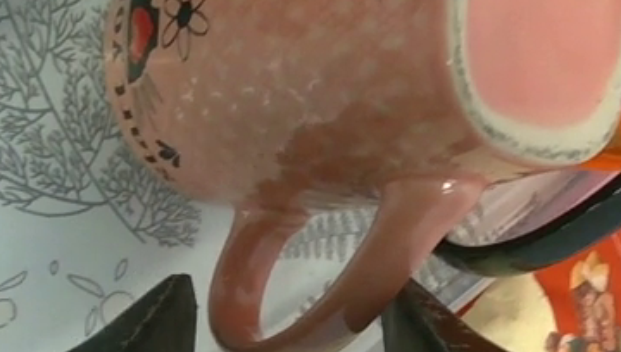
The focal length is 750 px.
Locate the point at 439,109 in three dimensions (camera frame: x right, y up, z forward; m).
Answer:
(0.017, 0.009, 0.101)

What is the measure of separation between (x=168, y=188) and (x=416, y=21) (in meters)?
0.089

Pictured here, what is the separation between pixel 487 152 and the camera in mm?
105

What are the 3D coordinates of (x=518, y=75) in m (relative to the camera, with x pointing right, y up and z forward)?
(0.029, 0.014, 0.104)

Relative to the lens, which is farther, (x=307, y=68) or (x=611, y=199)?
(x=611, y=199)

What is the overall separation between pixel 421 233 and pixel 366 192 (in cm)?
1.2

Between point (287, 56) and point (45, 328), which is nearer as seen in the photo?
point (287, 56)

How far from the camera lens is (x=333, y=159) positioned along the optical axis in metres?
0.116

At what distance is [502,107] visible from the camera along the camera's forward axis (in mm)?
103

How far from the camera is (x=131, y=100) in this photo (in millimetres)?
151

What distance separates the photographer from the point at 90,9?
159mm

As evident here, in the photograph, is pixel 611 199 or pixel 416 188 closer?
pixel 416 188

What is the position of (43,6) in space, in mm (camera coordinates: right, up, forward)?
(-55, 35, 153)

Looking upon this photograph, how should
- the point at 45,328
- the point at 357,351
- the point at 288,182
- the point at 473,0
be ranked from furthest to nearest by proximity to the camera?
the point at 357,351 > the point at 45,328 > the point at 288,182 > the point at 473,0

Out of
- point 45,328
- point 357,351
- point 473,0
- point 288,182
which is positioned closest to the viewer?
point 473,0

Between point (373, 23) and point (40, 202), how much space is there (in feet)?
0.285

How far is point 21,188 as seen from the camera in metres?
0.152

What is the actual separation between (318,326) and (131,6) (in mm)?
74

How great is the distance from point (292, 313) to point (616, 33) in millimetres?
110

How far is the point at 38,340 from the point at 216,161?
59mm

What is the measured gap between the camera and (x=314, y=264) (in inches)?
7.78

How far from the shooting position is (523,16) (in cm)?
10.4

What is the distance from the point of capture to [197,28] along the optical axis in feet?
0.423
